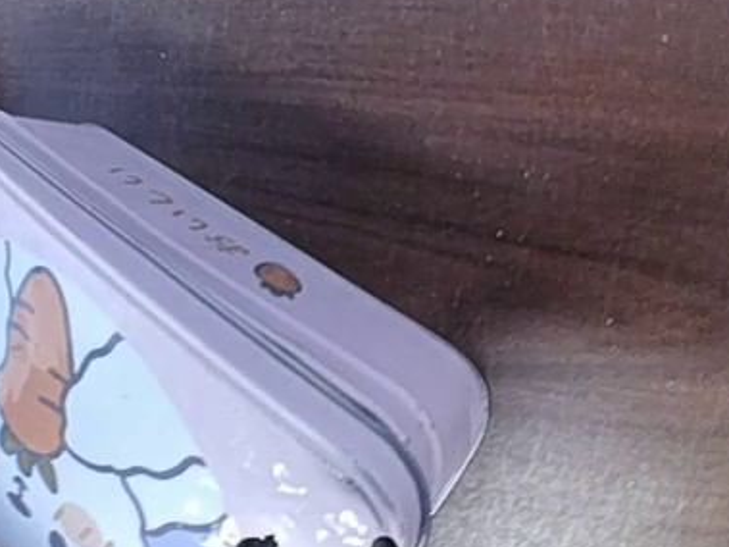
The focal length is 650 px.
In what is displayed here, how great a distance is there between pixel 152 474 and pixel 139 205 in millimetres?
64

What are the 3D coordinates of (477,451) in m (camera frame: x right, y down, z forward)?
(0.031, 0.049, 0.174)

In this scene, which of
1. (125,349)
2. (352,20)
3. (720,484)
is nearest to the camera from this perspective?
(125,349)

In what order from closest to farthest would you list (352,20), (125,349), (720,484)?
(125,349), (720,484), (352,20)

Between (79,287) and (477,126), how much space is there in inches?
4.18

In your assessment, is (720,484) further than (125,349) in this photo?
Yes

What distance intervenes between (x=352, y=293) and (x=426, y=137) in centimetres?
4.7

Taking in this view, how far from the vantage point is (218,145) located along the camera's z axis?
0.648 ft

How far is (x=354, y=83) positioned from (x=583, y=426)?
0.369 feet

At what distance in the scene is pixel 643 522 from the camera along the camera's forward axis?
0.16 m

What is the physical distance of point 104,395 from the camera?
13.3 centimetres

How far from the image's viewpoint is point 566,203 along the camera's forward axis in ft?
0.52

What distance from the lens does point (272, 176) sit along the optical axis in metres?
0.19

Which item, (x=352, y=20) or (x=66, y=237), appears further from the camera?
(x=352, y=20)

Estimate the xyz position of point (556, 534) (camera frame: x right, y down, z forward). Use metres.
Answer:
(0.054, 0.072, 0.166)

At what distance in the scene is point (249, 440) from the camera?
11.8 centimetres

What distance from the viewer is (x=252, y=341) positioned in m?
0.12

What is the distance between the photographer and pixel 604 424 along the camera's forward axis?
0.525 feet

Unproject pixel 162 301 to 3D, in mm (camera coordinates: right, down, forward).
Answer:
(-40, 6, 127)

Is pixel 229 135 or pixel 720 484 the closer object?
pixel 720 484

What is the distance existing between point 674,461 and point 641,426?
0.01 meters

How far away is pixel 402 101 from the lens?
17.4cm

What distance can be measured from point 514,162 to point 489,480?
8.6cm
